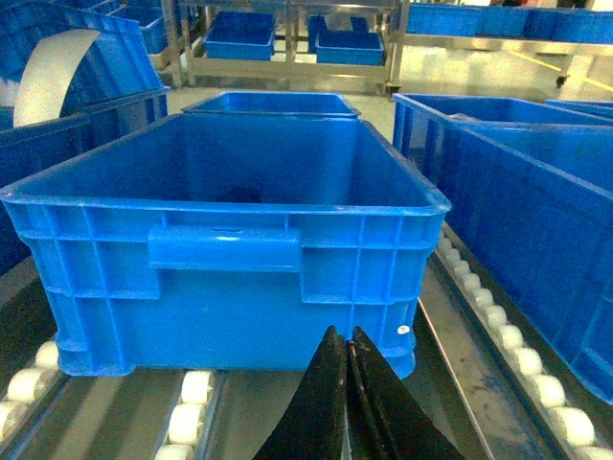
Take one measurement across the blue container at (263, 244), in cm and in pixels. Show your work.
Actual size ≈ 29.4 cm
Edge pixels: (28, 244), (434, 245)
Size in the image = sqrt((434 - 28)^2 + (245 - 244)^2) = 406 px
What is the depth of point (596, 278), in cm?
32.6
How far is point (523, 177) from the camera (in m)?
0.434
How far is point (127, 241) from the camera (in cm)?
26.7
